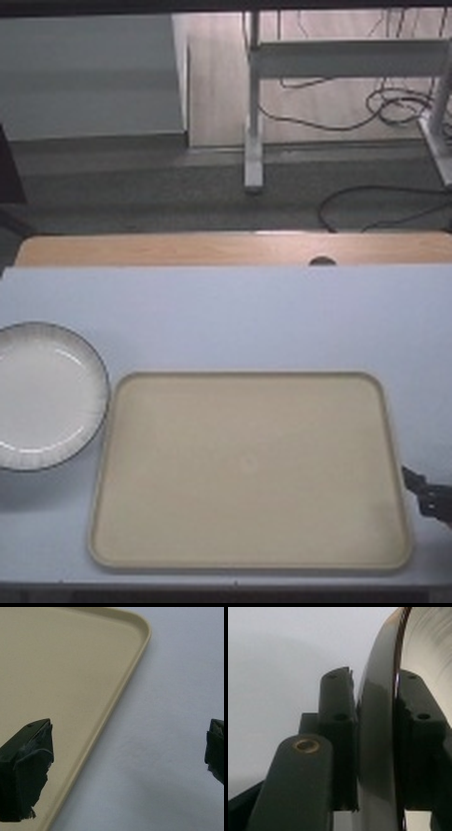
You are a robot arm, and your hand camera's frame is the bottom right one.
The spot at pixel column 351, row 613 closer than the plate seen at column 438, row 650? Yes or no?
no

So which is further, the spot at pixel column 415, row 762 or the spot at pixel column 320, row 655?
Probably the spot at pixel column 320, row 655.

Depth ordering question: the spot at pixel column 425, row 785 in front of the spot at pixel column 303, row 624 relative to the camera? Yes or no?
yes

